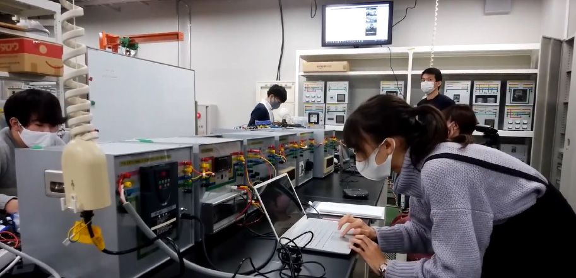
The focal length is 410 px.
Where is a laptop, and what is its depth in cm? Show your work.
Pixel: (296, 219)
Edges: (256, 186), (348, 253)
Size in the image = √((348 - 256)² + (253 - 186)²) = 114 px
Actual size ≈ 34.9 cm
Depth = focal length · actual size / size in the image = 410 · 34.9 / 114 = 125.5 cm
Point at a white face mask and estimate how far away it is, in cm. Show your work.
Pixel: (40, 138)
Edges: (20, 136), (65, 143)
Size in the image = √((65 - 20)² + (143 - 136)²) = 46 px
Actual size ≈ 16.5 cm
Depth = focal length · actual size / size in the image = 410 · 16.5 / 46 = 147.1 cm
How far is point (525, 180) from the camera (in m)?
0.917
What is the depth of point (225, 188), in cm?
124.4
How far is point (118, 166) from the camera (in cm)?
89.0
